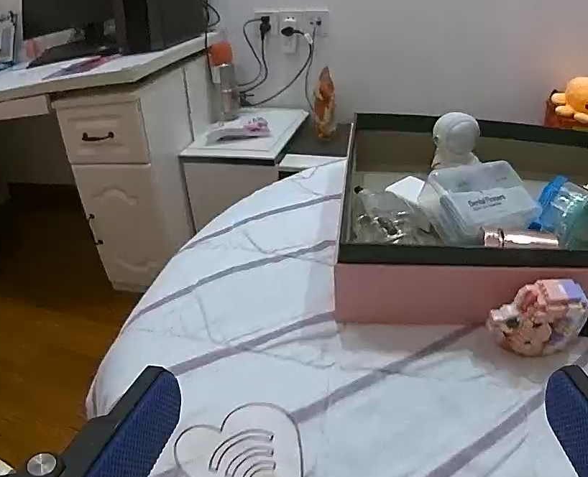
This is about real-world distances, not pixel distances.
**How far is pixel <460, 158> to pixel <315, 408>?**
28.4 centimetres

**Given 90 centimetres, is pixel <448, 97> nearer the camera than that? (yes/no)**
No

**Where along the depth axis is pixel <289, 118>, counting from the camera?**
139.0 centimetres

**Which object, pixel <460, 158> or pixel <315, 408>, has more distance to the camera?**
Pixel <460, 158>

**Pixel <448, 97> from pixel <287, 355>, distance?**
130.3 centimetres

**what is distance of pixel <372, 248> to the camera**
24.6 centimetres

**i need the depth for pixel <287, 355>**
25.2 centimetres

